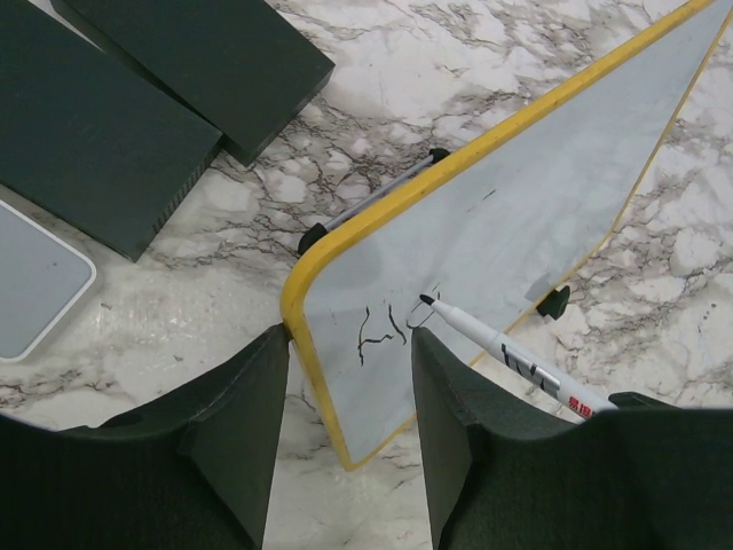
- lens-to-spot at (26, 280) distance (mm): 243
- depth at the spot at (667, 25) (mm): 194
- the spot at (470, 41) camera depth (mm): 407
